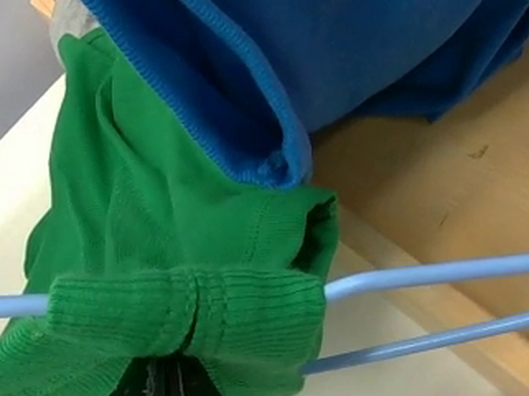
From the end effector fingertips to the green garment at column 157, row 207 it is 257 mm.
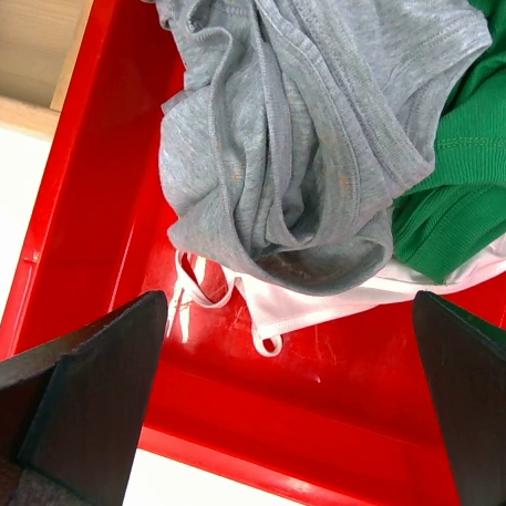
From the end effector fingertips to the grey garment at column 300, row 125 it is 67 mm.
